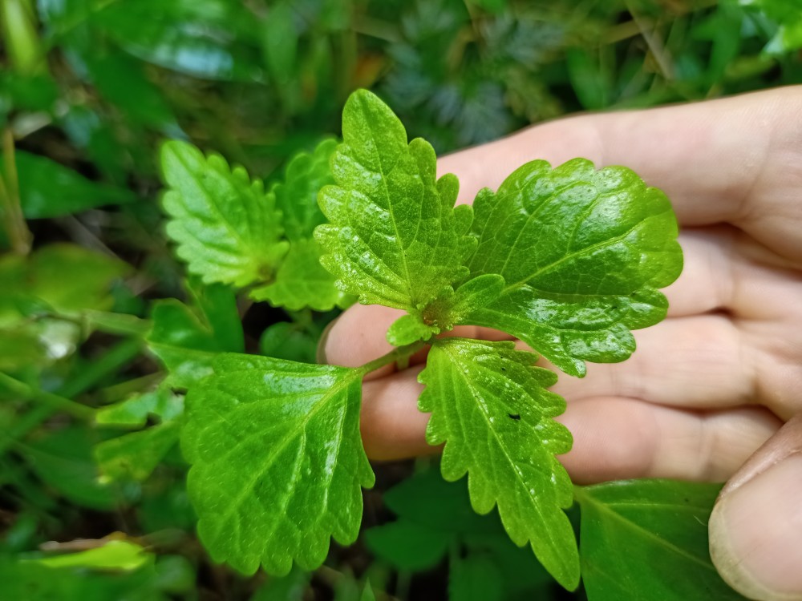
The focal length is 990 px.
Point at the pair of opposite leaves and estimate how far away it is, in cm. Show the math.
Position in the image: (475, 391)
Edge pixels: (203, 539), (636, 179)
Size in pixels = √((636 − 203)² + (539 − 179)²) = 563 px
True size ≈ 8.8 cm
Depth = focal length × true size ÷ size in pixels = 990 × 8.8 ÷ 563 = 15.5 cm
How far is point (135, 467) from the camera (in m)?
0.187
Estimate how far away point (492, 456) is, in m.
0.153
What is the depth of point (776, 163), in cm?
18.6
